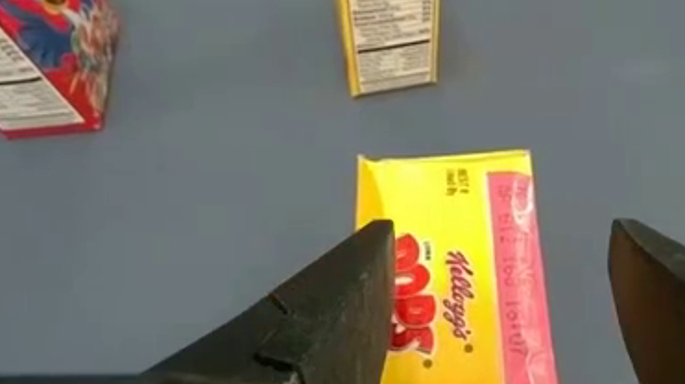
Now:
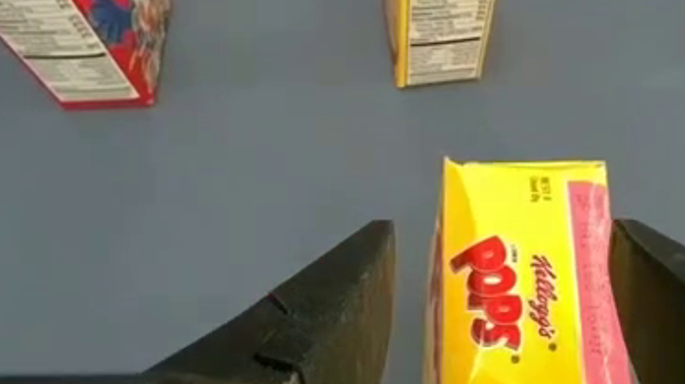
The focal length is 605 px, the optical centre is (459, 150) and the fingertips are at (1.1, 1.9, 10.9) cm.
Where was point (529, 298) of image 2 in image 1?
[443, 297]
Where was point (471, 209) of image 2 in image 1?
[383, 207]
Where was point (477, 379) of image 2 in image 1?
out of view
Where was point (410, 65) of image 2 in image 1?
[361, 72]
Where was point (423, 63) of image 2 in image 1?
[374, 70]
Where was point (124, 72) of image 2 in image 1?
[64, 97]
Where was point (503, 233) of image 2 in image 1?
[416, 230]
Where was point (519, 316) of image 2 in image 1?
[432, 317]
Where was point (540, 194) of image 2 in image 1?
[456, 187]
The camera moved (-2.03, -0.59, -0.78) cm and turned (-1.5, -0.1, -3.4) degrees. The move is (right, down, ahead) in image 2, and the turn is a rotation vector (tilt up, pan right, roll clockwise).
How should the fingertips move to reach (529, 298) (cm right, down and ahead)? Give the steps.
Match in image 1: (443, 297)
Lens distortion: small
Corrected for the turn = (443, 297) rotated by (1.5, 0.1, 3.4) degrees = (436, 279)
Shift in x = 436 - 529 = -93 px
Pixels from centre = 436 - 459 = -23 px
Depth = (focal length * move right - pixels from centre * move ahead) / shift = (605 * (-2.03) - (-23) * (-0.78)) / (-93) = (-1228.15 - 17.94) / (-93) = -1246.09 / (-93) = 13.4 cm
Right of the camera = (x - centre x) * depth / focal length = (529 - 459) * 13.4 / 605 = 1.6 cm
Down from the camera = (y - centre y) * depth / focal length = (298 - 150) * 13.4 / 605 = 3.3 cm
From the fingertips = (right, down, depth) - fingertips = (1.6, 3.3, 13.4) - (1.1, 1.9, 10.9) = (0.5, 1.4, 2.5) cm
Is that point where the fingertips would close? no
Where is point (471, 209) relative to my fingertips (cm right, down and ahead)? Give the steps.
Match in image 1: (383, 207)
Lens distortion: small
Corrected for the turn = (383, 207) rotated by (1.5, 0.1, 3.4) degrees = (381, 186)
Shift in x = 381 - 471 = -90 px
Pixels from centre = 381 - 459 = -78 px
Depth = (focal length * move right - pixels from centre * move ahead) / shift = (605 * (-2.03) - (-78) * (-0.78)) / (-90) = (-1228.15 - 60.84) / (-90) = -1288.99 / (-90) = 14.3 cm
Right of the camera = (x - centre x) * depth / focal length = (471 - 459) * 14.3 / 605 = 0.3 cm
Down from the camera = (y - centre y) * depth / focal length = (209 - 150) * 14.3 / 605 = 1.4 cm
From the fingertips = (right, down, depth) - fingertips = (0.3, 1.4, 14.3) - (1.1, 1.9, 10.9) = (-0.8, -0.5, 3.4) cm
Is that point where the fingertips would close? no
